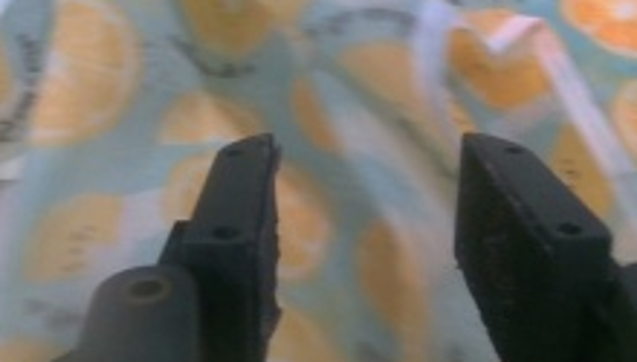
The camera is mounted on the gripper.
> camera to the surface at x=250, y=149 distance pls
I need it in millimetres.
Looks like 100mm.
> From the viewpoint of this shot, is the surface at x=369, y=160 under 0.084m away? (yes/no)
No.
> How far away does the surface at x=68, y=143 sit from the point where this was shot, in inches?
The camera is 7.2in from the surface at x=68, y=143.
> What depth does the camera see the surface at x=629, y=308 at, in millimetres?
That's 66mm.
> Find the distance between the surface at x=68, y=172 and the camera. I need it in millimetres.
180mm.
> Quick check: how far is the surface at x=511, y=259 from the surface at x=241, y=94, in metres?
Estimated: 0.126m.
